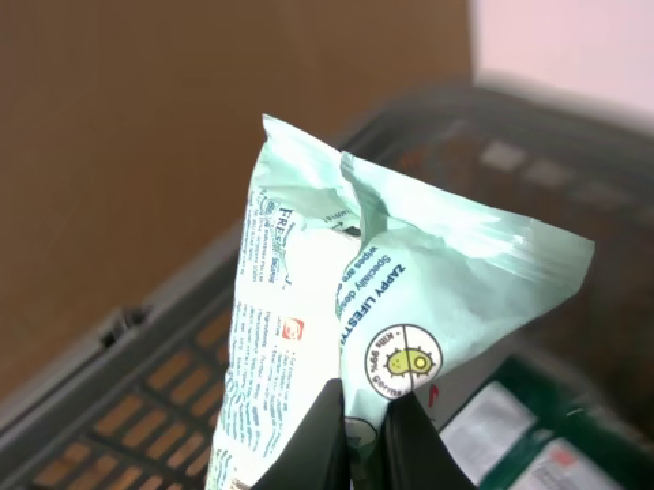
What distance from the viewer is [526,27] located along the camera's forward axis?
45.2cm

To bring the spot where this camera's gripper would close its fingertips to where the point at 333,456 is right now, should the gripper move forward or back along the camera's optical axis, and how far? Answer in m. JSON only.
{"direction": "back", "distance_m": 0.032}

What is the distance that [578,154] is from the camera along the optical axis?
0.815ft

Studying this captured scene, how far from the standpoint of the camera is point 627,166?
230 mm

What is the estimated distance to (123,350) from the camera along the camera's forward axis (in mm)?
251

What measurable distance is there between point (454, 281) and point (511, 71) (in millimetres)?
505

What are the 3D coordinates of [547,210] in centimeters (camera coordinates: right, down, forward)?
(15.1, -2.4, 29.1)

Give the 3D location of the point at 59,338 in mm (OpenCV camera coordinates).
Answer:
(-208, 73, 361)

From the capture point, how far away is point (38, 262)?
1.069ft

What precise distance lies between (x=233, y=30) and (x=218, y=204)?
14.0 centimetres

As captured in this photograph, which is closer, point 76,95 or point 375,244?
point 375,244

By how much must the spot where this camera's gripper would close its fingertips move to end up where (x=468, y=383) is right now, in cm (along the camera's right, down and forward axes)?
(12.8, 9.8, 31.7)

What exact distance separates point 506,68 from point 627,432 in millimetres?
397

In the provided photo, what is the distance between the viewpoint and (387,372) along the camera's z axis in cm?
8.3

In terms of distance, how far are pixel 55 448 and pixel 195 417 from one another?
0.265ft

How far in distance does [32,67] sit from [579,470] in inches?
18.70

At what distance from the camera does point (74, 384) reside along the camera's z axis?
0.243m

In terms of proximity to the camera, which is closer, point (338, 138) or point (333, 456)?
point (333, 456)

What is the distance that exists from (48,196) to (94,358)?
12.9 cm

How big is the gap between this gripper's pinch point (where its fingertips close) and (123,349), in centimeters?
19.7

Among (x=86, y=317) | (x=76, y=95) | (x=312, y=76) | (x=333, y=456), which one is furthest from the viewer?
(x=312, y=76)

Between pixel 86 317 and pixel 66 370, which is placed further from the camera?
pixel 86 317

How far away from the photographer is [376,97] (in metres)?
0.449

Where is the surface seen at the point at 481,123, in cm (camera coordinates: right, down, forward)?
(10.3, -8.1, 28.7)

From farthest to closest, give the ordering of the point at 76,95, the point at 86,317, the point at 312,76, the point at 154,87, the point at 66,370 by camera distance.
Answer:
the point at 312,76, the point at 86,317, the point at 154,87, the point at 76,95, the point at 66,370

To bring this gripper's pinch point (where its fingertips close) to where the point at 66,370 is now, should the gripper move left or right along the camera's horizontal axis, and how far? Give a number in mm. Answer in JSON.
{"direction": "left", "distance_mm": 144}

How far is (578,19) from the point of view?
1.329 ft
